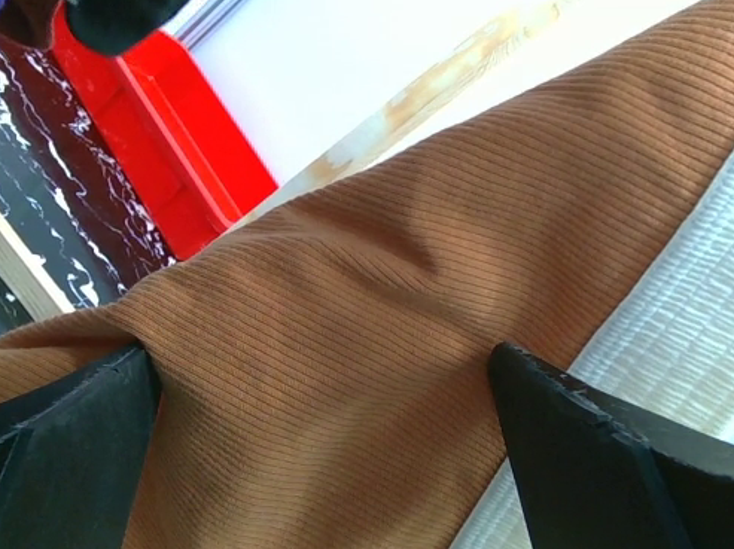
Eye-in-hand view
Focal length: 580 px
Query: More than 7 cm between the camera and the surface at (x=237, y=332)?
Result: Yes.
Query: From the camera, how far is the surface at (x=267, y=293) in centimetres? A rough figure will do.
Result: 13 cm.
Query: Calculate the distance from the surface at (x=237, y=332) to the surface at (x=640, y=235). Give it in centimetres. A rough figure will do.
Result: Just about 9 cm.
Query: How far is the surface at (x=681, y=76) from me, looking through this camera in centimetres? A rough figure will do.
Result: It's 13 cm away.
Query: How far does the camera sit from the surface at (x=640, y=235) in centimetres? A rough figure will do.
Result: Its depth is about 14 cm.
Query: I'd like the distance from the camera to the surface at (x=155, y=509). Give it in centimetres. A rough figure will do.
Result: 14 cm.
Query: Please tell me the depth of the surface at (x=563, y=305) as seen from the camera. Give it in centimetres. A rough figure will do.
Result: 14 cm.
